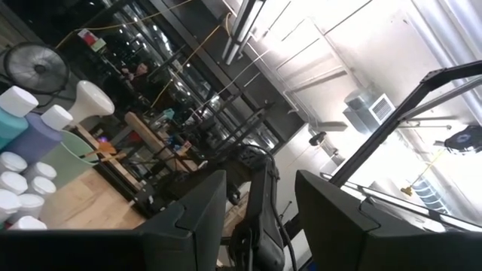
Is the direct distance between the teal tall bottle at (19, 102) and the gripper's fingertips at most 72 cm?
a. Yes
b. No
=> a. Yes
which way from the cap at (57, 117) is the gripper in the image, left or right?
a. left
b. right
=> b. right
